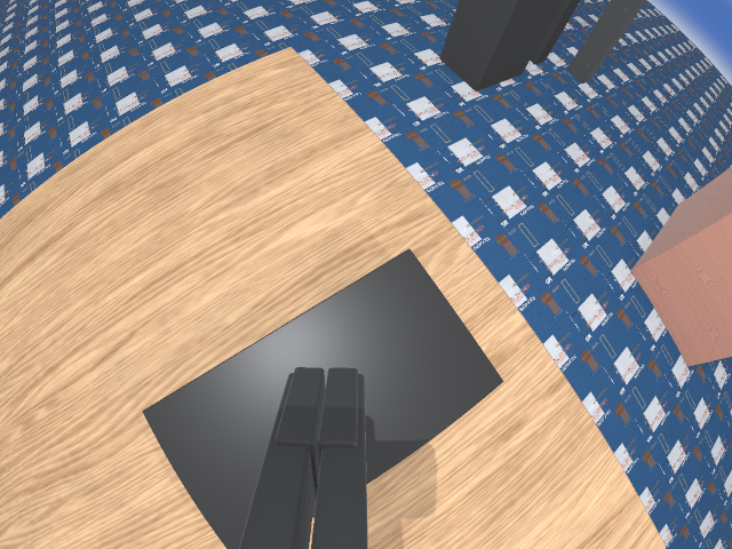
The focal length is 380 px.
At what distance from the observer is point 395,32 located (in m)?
1.449

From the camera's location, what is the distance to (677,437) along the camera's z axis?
97.5 centimetres

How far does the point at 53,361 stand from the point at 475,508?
13.09 inches

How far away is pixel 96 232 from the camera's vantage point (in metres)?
0.253

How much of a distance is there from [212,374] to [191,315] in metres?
0.061

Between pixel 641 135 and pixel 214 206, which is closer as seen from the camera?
pixel 214 206

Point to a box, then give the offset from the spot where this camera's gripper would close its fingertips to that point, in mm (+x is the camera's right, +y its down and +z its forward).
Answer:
[343, 331], offset (-2, -3, 110)

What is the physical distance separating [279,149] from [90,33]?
2131 mm

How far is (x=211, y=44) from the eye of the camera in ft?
4.367

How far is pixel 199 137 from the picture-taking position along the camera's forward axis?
0.953 feet

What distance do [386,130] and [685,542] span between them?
2030 millimetres

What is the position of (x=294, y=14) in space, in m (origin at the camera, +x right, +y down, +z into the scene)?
(-0.334, -1.215, 1.440)

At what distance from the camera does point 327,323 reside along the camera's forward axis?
218mm

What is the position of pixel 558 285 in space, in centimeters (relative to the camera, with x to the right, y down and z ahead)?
(62.9, 3.5, 111.5)

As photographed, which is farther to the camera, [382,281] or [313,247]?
[313,247]

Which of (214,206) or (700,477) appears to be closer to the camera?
(214,206)

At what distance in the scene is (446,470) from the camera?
0.741 feet

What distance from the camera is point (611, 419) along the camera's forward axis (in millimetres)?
983
